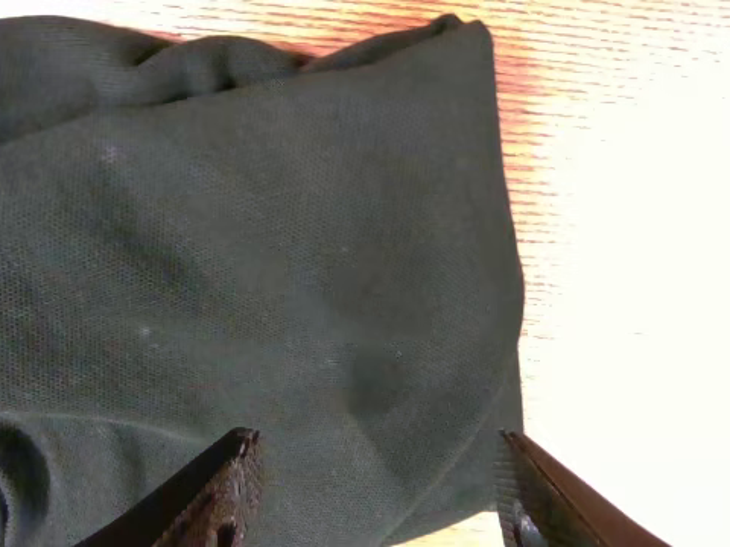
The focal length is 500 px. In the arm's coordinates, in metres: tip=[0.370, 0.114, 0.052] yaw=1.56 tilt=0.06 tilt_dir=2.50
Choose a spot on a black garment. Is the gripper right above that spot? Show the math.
Black garment: at (207, 248)
Going straight down, the gripper lands at: (371, 317)
Error right in the image ≈ -0.045 m
Error up in the image ≈ 0.023 m
Image right, in the arm's axes = (cos(yaw), sin(yaw)) = (cos(1.56), sin(1.56)) = (0.011, 1.000)
Image up, in the arm's axes = (-sin(yaw), cos(yaw)) = (-1.000, 0.011)
Move = error right · image right + error up · image up = -0.045 · (0.011, 1.000) + 0.023 · (-1.000, 0.011) = (-0.023, -0.045) m
Goal = tip + move = (0.370, 0.114) + (-0.023, -0.045) = (0.347, 0.069) m
Distance to move = √((-0.023)² + (-0.045)²) = 0.051 m
Lined up (within 0.02 m)? 0.051 ≥ 0.02, so no
